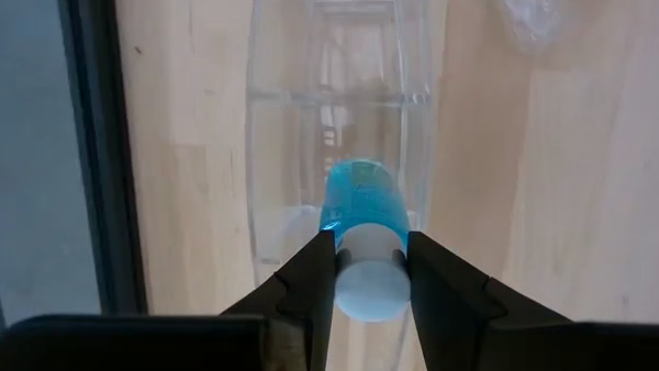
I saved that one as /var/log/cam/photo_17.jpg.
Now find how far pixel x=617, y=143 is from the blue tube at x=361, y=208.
It comes to 165mm.
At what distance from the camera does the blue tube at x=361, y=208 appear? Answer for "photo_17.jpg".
123mm from the camera.
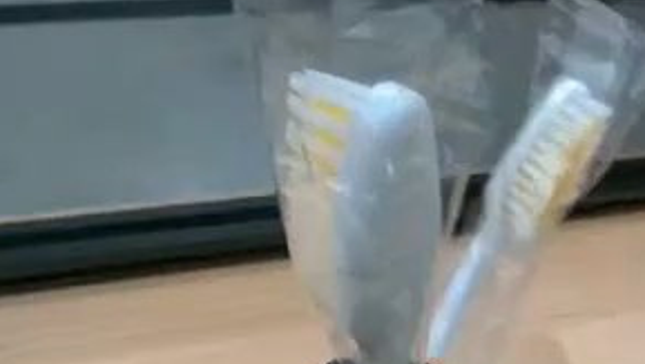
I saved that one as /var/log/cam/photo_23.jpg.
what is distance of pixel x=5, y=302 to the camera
Maybe 259mm.
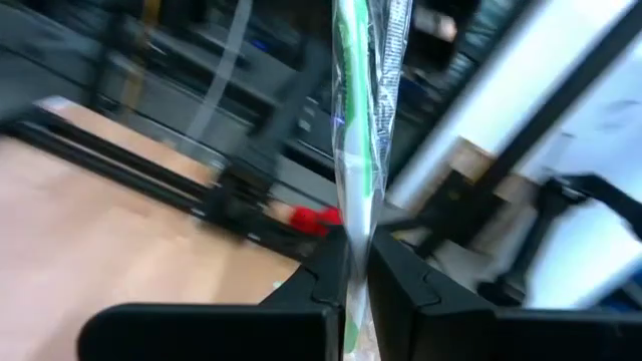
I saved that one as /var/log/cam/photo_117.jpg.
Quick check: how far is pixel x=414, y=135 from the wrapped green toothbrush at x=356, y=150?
It's about 3708mm.
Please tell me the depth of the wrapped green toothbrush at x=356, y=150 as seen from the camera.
Around 108mm.
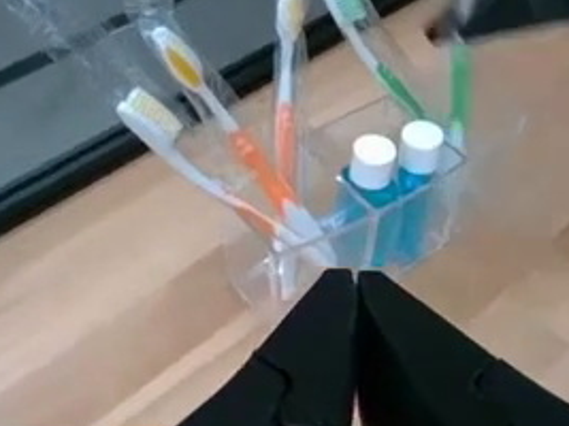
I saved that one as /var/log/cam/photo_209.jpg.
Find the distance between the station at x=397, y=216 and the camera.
It's roughly 386mm from the lens.
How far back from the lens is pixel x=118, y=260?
Estimated at 431mm.
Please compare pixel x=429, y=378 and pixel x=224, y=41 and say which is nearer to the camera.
Pixel x=429, y=378 is closer.
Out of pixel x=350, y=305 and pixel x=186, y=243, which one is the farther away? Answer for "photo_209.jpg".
Pixel x=186, y=243 is further away.
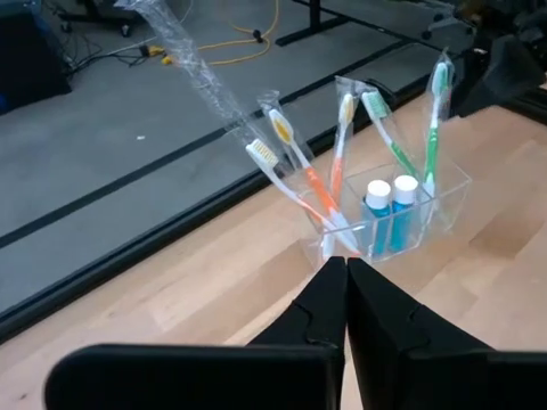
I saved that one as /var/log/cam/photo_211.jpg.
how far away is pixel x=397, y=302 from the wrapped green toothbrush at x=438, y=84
Approximately 366mm.
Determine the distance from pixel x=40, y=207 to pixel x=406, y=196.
Looks like 1882mm.
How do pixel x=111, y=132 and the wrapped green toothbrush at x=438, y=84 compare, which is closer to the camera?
Closer: the wrapped green toothbrush at x=438, y=84
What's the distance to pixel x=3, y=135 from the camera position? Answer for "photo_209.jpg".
1740mm or so.
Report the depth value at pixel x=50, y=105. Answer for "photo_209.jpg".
The camera is 1817mm from pixel x=50, y=105.
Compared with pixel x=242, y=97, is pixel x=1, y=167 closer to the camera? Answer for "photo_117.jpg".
yes
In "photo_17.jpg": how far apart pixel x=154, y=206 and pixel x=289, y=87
I get 120mm.
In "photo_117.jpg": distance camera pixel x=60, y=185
The depth is 481mm.
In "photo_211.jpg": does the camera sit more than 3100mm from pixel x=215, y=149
no
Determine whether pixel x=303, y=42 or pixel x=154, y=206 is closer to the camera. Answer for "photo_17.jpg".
Looks like pixel x=303, y=42.
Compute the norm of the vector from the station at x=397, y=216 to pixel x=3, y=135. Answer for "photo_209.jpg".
Approximately 1574mm.
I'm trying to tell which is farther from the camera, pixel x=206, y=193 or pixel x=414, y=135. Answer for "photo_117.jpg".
My answer is pixel x=414, y=135.
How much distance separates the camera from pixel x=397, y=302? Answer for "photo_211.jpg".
Somewhere near 73mm.
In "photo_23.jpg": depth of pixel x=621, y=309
Depth: 314mm.
